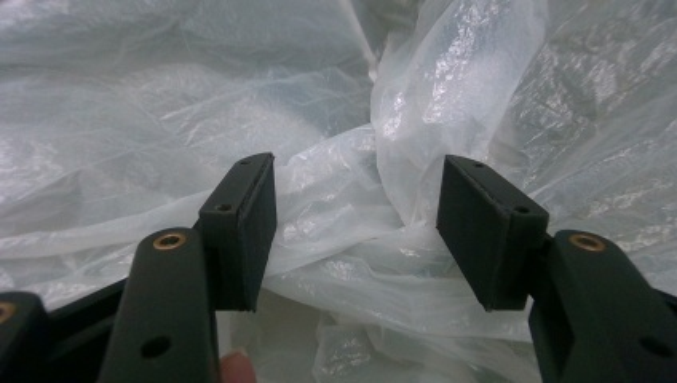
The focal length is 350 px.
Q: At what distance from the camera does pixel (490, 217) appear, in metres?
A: Approximately 0.083 metres.
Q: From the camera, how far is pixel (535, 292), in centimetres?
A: Approximately 7.9 centimetres.
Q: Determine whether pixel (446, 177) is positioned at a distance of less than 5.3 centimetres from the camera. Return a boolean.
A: False
